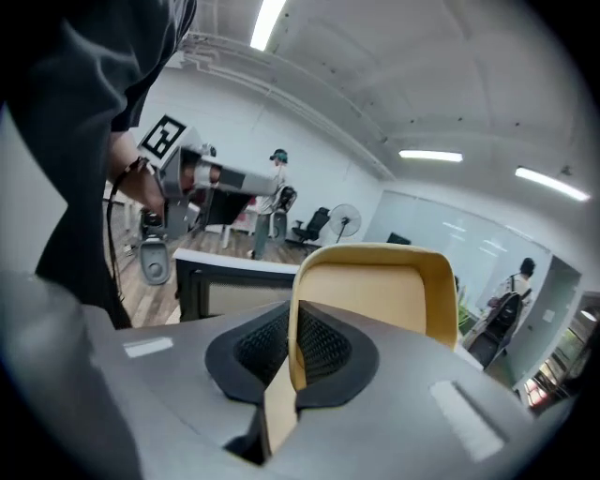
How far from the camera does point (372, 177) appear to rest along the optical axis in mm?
3868

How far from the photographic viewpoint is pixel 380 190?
13.587ft

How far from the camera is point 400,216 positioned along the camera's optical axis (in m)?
3.563

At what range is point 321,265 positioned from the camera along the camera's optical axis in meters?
0.129

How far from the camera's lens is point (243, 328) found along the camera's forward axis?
6.5 cm

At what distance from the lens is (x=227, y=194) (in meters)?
0.197

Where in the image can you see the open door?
(234,282)

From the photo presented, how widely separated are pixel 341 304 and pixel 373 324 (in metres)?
0.055

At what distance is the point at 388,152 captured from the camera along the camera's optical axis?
351.3cm

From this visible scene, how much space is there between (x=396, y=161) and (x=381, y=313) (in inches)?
213.04

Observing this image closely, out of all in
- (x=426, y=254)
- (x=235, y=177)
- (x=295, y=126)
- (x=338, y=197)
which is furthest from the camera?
(x=338, y=197)

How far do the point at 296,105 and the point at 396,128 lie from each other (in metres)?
2.669

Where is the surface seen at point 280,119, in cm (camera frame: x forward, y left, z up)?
(251.6, 40.7, 250.5)

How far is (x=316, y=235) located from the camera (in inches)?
141.88

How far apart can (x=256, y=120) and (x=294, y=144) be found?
97.9cm

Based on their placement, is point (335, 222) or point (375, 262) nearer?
point (375, 262)

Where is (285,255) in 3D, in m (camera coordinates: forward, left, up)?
(2.948, 0.302, -0.416)

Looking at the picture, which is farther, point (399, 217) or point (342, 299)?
point (399, 217)
